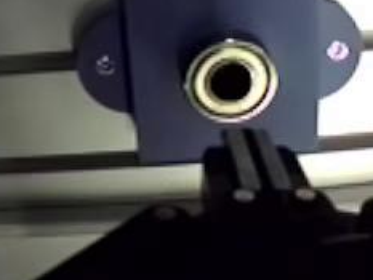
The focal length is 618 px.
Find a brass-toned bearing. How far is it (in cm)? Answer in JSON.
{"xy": [231, 56], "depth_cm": 22.3}
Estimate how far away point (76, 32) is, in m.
0.254
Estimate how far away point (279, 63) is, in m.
0.233
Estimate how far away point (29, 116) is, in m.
0.270
